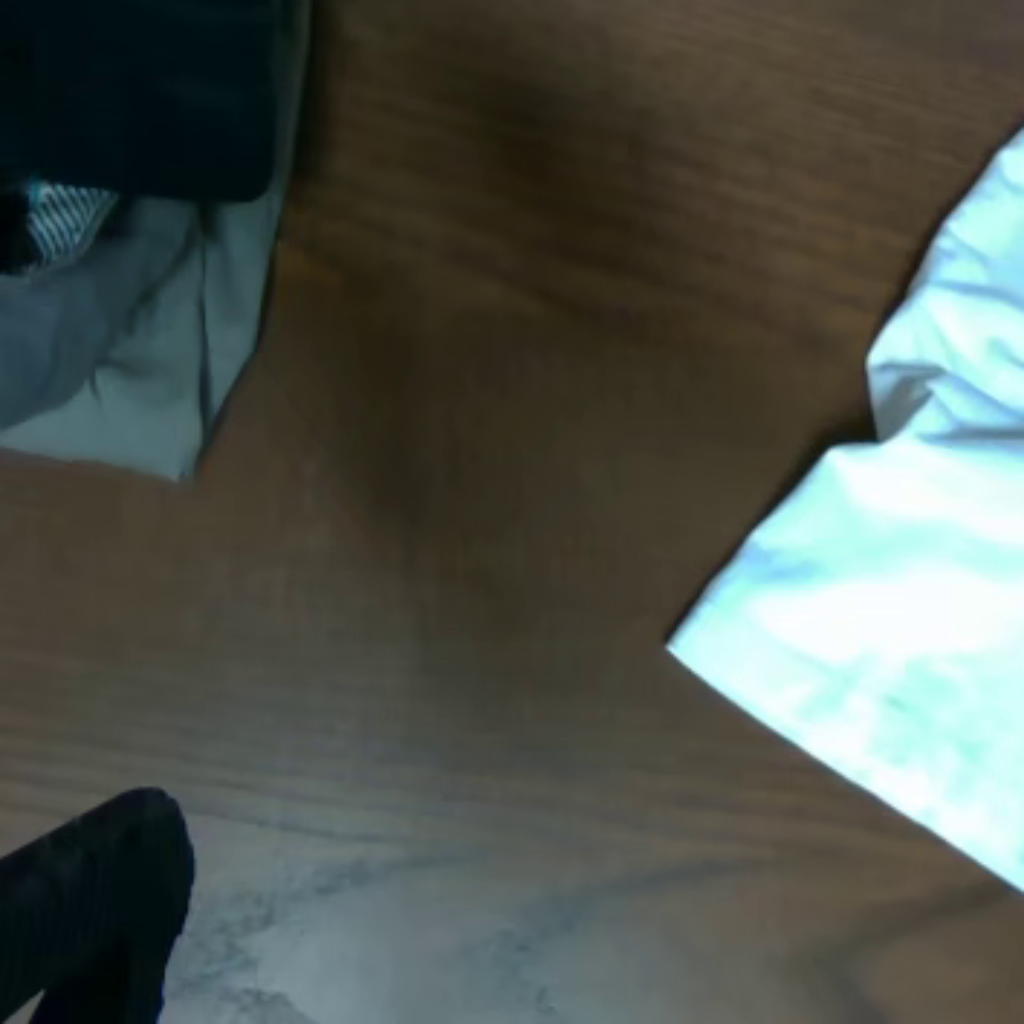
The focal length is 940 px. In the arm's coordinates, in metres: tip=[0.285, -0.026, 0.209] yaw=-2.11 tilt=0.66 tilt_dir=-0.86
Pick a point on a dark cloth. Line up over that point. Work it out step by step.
Dark cloth: pixel (85, 82)
Where the gripper would land: (468, 712)
Error right in the picture ≈ -0.102 m
Error up in the picture ≈ 0.149 m
Picture right, in the arm's axes = (cos(yaw), sin(yaw)) = (cos(-2.11), sin(-2.11)) = (-0.513, -0.858)
Picture up, in the arm's axes = (-sin(yaw), cos(yaw)) = (0.858, -0.513)
Move = error right × picture right + error up × picture up = -0.102 × (-0.513, -0.858) + 0.149 × (0.858, -0.513) = (0.180, 0.011) m
Goal = tip + move = (0.285, -0.026) + (0.180, 0.011) = (0.465, -0.015) m
Length of the move = √(0.180² + 0.011²) = 0.180 m
Lined up before moving (within 0.02 m)? 0.180 ≥ 0.02, so no
